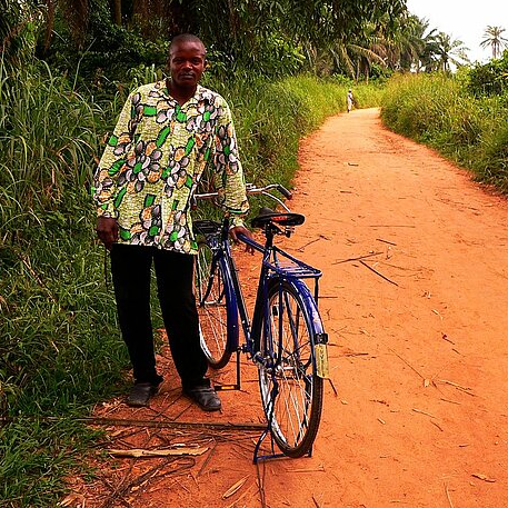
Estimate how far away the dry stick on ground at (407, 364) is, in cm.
389.5
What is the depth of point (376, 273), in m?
5.551
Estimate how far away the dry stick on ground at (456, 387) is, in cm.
358.9
